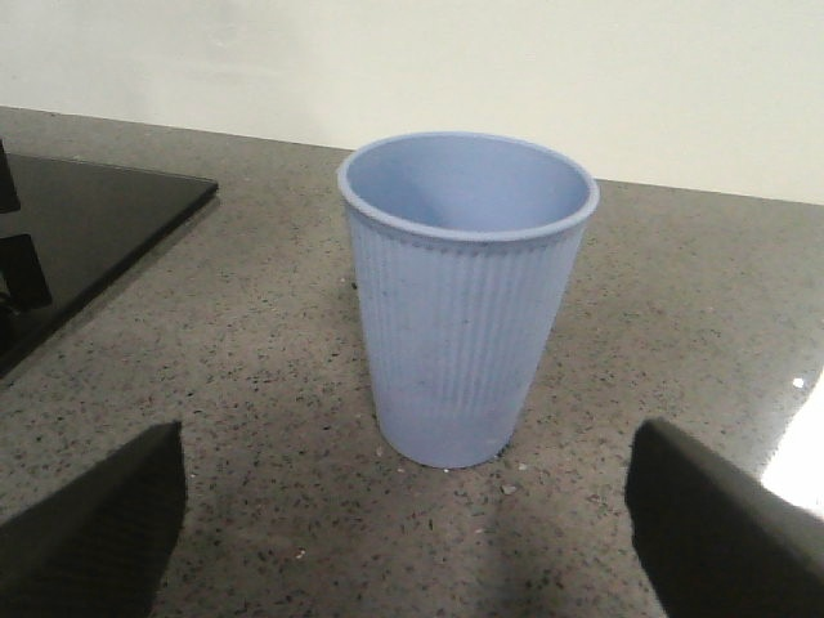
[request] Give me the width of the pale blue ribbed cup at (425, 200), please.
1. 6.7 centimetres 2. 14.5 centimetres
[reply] 1
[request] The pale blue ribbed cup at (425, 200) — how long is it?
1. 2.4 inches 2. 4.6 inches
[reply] 2
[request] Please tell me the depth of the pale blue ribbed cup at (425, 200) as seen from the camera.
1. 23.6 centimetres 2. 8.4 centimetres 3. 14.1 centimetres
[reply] 1
